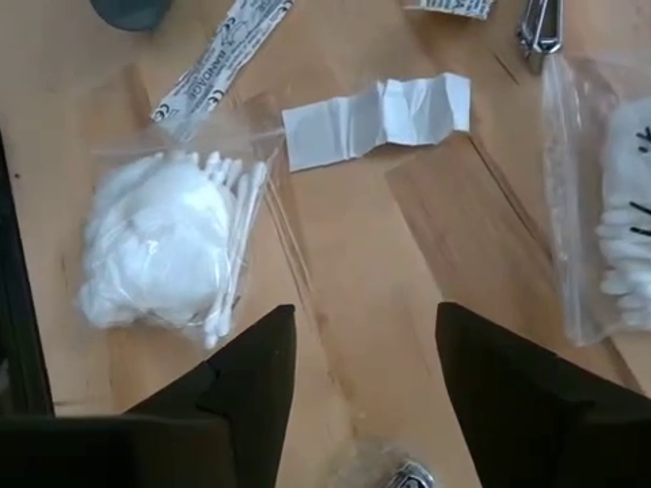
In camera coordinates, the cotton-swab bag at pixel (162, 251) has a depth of 17.0cm.
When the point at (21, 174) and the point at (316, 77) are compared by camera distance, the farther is the point at (21, 174).
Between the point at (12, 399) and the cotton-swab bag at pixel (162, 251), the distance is 12.3cm.
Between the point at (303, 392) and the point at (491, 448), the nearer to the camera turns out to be the point at (491, 448).
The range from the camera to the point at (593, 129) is 15.6cm.
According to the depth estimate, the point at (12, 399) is 21.4cm from the camera.
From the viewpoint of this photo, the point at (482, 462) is 8.2cm away.
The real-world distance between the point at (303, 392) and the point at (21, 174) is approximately 19.6cm.
